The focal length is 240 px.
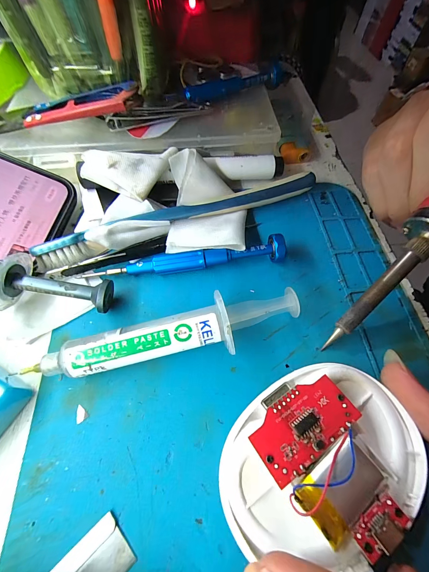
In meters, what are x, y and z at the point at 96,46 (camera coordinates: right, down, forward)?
(-0.070, -0.142, 0.151)

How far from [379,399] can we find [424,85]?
208.6 cm

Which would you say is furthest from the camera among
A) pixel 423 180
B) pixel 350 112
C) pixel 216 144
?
pixel 350 112

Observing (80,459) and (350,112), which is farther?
(350,112)

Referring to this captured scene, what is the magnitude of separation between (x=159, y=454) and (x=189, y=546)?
0.108 ft

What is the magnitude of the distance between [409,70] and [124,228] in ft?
7.12

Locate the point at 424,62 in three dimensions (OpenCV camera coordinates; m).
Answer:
(1.199, -1.271, 1.407)

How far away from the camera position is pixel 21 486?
0.10 meters

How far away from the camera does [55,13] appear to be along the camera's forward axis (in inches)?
5.48

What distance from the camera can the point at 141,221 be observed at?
146 mm

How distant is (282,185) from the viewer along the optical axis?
16.5cm

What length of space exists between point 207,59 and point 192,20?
0.03 meters

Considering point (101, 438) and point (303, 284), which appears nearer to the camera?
point (101, 438)

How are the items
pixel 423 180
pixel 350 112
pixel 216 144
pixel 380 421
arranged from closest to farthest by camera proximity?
pixel 380 421 → pixel 423 180 → pixel 216 144 → pixel 350 112

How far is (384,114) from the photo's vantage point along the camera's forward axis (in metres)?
1.85

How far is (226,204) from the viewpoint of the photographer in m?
0.16

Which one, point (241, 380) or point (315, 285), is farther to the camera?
point (315, 285)

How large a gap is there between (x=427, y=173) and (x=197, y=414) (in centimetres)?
16.3

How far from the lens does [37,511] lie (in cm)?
9.7

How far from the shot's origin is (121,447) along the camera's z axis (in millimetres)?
107

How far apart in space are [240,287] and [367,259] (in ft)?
0.27

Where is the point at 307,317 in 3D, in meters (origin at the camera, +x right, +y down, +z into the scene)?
(0.052, 0.017, 0.134)

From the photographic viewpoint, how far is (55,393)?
0.389 ft
